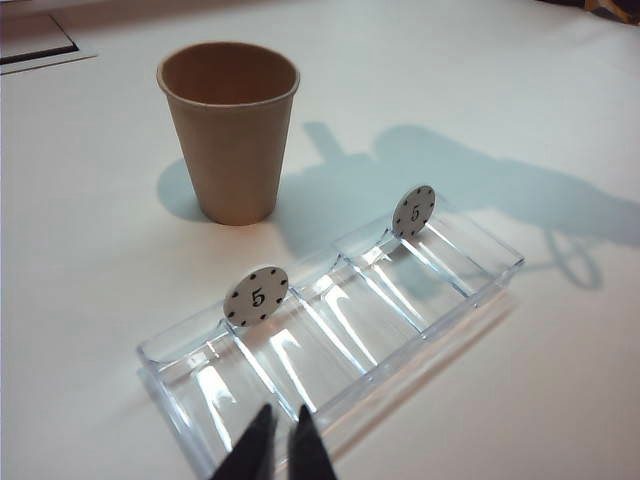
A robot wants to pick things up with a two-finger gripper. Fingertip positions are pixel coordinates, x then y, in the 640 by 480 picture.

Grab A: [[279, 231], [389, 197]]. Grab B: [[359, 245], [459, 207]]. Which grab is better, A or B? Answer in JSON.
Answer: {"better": "B", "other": "misses"}

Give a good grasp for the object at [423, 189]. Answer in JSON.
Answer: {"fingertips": [[392, 211], [423, 239]]}

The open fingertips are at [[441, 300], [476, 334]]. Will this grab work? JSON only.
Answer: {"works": true}

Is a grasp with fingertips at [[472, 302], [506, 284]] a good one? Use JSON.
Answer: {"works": false, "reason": "too_narrow"}

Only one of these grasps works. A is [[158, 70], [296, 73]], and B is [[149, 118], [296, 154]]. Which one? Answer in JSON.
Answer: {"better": "B", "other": "misses"}

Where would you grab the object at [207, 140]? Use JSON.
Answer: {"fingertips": [[150, 115], [308, 116]]}

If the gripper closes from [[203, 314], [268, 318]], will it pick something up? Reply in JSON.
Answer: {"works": false, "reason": "slips"}

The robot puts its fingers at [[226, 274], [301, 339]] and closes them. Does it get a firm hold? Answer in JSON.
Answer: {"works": true}

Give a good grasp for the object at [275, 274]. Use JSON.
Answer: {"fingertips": [[223, 278], [290, 343]]}

